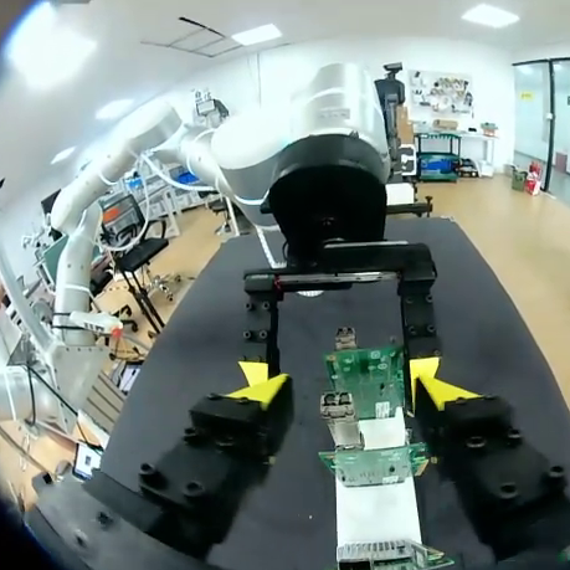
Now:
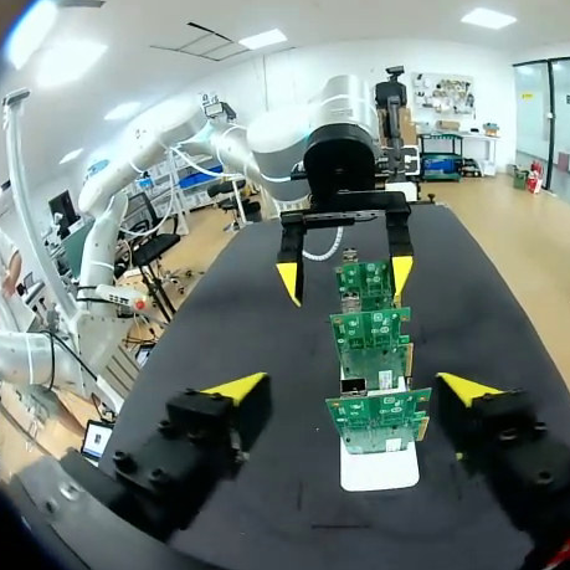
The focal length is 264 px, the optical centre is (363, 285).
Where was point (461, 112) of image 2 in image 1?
[459, 111]
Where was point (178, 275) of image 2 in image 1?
[167, 280]
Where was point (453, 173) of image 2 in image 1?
[450, 173]
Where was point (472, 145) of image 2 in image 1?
[470, 145]
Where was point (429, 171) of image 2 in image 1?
[425, 171]
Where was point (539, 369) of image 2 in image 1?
[560, 433]
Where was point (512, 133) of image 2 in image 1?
[510, 133]
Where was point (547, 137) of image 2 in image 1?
[546, 137]
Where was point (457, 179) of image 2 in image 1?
[454, 179]
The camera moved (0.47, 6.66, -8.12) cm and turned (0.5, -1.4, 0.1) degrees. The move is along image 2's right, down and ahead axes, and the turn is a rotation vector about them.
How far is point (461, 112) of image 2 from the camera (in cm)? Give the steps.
Match in image 1: (459, 111)
Lens distortion: too large to triangulate
Depth by eye ~ 332.1 cm
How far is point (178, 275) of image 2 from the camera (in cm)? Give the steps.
Match in image 1: (167, 280)
Lens distortion: too large to triangulate
Depth by eye ~ 217.5 cm
